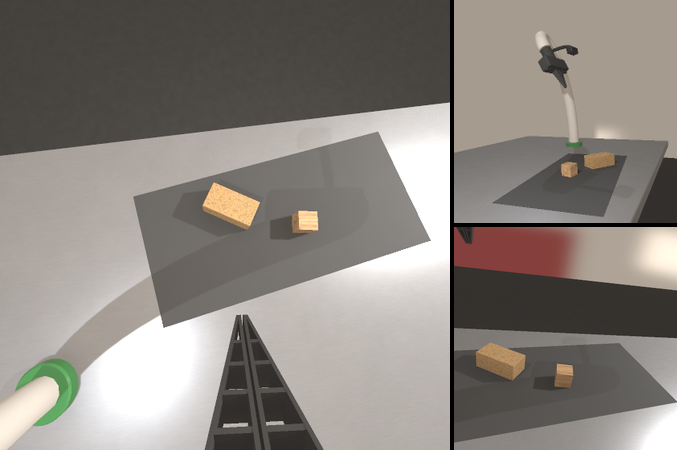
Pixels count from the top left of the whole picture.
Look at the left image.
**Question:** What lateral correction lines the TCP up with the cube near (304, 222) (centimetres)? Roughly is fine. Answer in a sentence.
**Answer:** Relative to the jaws, the side-to-side position of the cube near (304, 222) is 15 cm to the right.

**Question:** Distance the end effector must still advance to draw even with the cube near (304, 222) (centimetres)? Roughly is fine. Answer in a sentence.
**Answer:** The axial distance from the jaws to the cube near (304, 222) is 28 cm.

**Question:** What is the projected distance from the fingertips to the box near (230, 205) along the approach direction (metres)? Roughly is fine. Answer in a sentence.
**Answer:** The forward offset of the box near (230, 205) from the gripper's fingertips along the tool axis is 0.29 m.

